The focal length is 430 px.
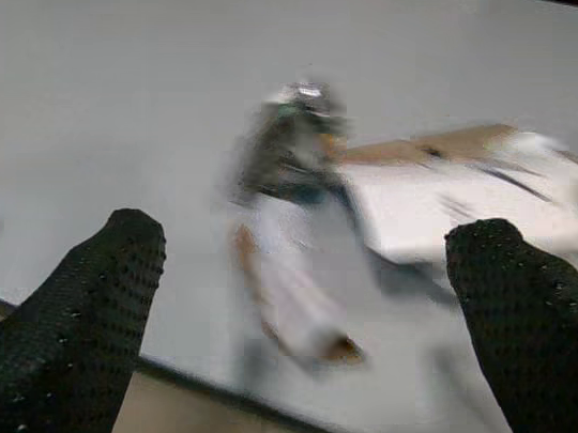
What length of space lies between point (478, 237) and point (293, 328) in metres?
0.113

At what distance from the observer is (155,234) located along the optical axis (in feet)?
0.301

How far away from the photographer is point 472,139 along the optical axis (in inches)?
11.55

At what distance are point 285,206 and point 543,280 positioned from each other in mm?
155

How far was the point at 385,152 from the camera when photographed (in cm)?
28.0

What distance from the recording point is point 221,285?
0.199 meters

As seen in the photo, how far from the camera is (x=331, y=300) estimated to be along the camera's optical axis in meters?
0.196

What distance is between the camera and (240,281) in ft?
0.661

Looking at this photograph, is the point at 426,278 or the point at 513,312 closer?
the point at 513,312

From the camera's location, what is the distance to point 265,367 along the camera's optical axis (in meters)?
0.174

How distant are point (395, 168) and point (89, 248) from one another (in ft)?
0.504

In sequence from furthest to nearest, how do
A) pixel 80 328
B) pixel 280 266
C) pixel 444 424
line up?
1. pixel 280 266
2. pixel 444 424
3. pixel 80 328

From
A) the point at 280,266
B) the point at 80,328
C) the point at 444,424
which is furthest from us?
the point at 280,266

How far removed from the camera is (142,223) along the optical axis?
0.090 metres

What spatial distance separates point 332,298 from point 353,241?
0.039 m

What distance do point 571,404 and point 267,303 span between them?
0.461ft

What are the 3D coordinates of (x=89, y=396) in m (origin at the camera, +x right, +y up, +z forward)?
(-0.030, -0.027, 0.066)

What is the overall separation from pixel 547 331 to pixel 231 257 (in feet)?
0.518

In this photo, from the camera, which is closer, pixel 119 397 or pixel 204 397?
pixel 119 397

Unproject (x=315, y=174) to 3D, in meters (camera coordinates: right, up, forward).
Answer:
(0.014, 0.022, 0.231)

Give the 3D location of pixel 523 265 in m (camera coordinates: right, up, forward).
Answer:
(0.041, -0.009, 0.077)

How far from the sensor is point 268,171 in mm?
224

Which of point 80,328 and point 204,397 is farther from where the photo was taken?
point 204,397
